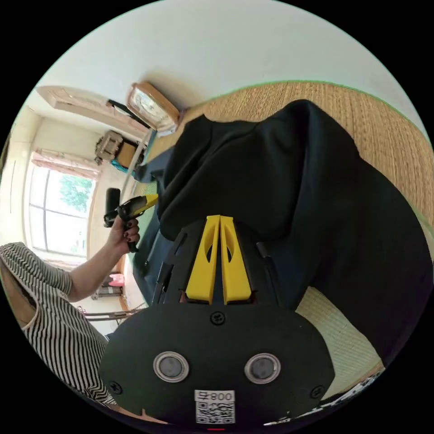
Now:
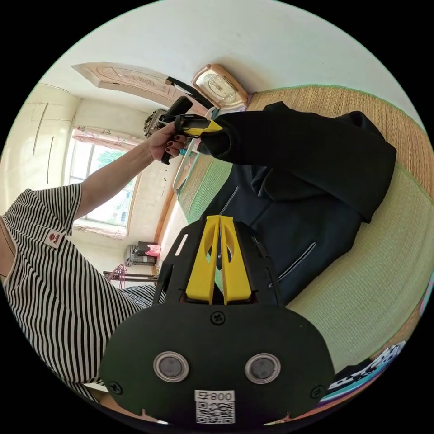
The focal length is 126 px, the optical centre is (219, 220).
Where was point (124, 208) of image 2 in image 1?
[81, 237]
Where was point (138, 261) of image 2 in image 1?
[104, 292]
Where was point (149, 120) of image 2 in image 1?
[99, 143]
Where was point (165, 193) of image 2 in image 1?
hidden
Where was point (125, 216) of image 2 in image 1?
[85, 245]
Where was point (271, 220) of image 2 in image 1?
hidden
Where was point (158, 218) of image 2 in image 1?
hidden
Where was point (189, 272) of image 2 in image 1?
on the gripper
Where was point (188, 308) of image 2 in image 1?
on the gripper
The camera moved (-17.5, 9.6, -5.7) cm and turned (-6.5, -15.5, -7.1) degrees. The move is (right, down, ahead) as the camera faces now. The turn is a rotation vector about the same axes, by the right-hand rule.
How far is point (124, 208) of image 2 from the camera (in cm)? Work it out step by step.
Same point in image 1: (81, 237)
Lens distortion: too large to triangulate
Estimated depth: about 298.8 cm
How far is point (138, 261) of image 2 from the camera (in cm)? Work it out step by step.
Same point in image 1: (104, 292)
Lens distortion: too large to triangulate
Estimated depth: about 339.3 cm
